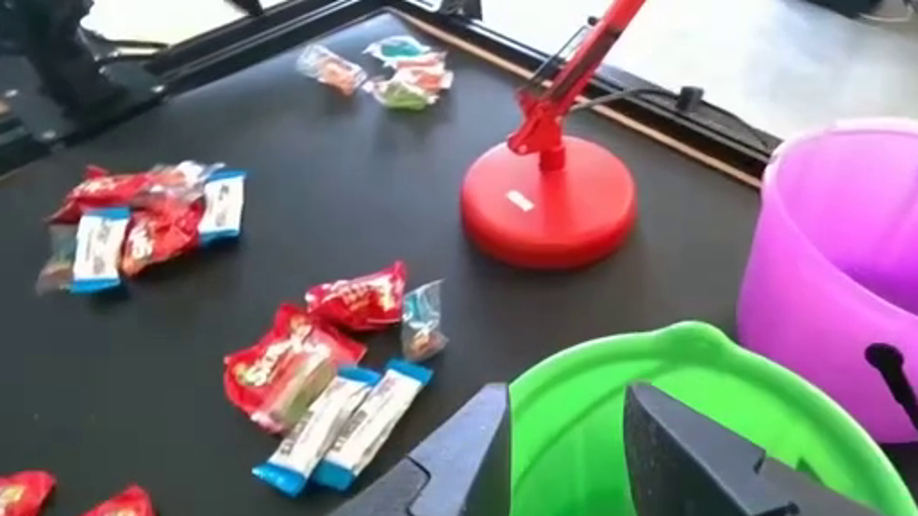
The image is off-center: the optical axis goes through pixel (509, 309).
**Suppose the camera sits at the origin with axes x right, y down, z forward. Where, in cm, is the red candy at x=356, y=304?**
-11.8, -0.3, 41.7

